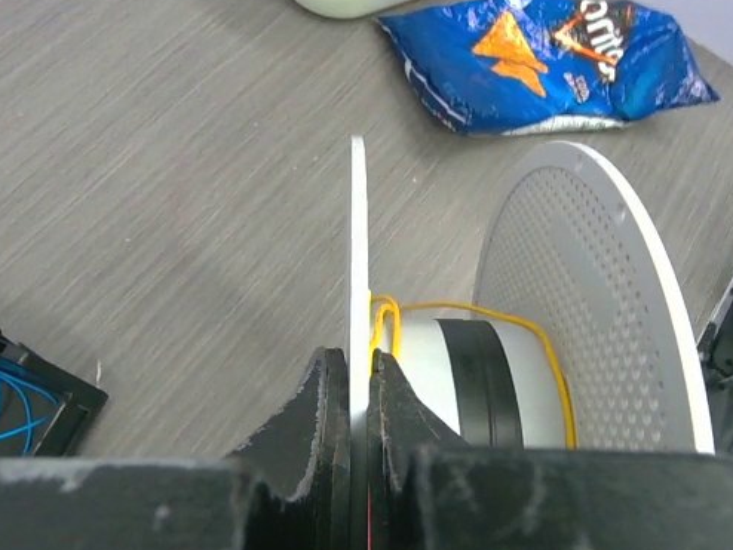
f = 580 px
What is the depth separation between pixel [680, 393] and pixel [410, 144], the farther of the two in centimetres? 44.1 cm.
Pick the nearer of pixel [684, 444] and pixel [497, 101]. Pixel [684, 444].
Estimate the camera's range to pixel [552, 414]. Answer in centimetres. 16.2 cm.
